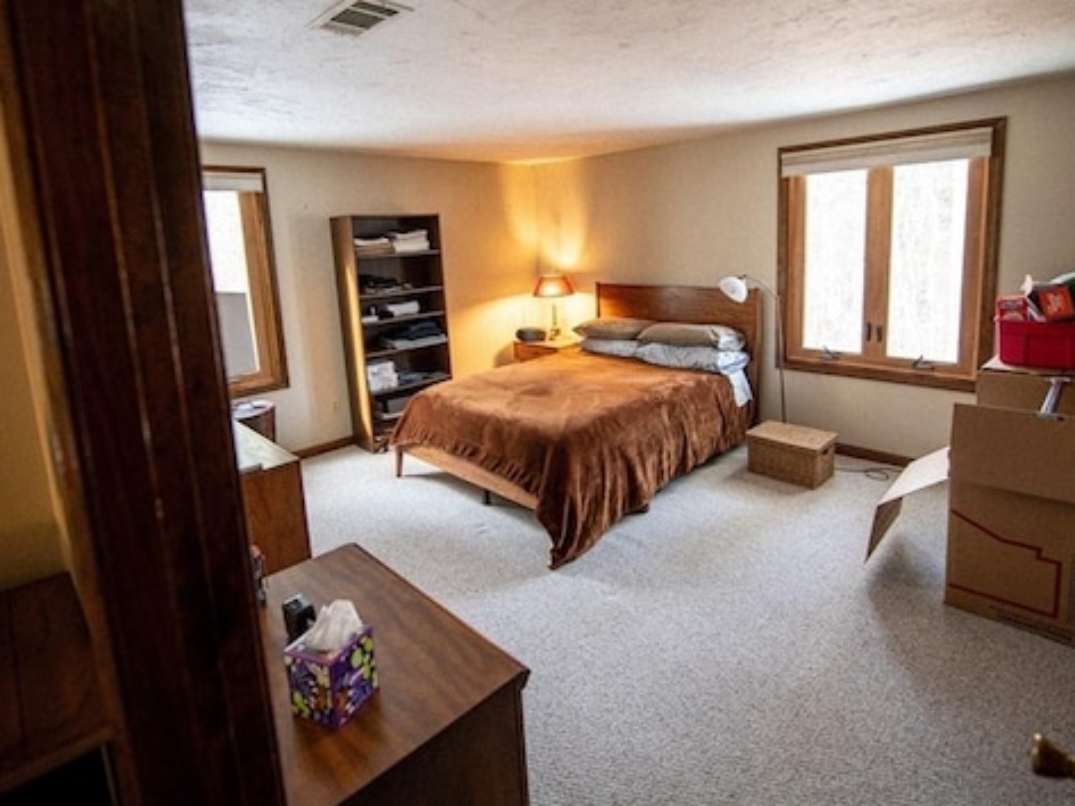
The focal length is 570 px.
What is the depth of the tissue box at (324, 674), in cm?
104.0
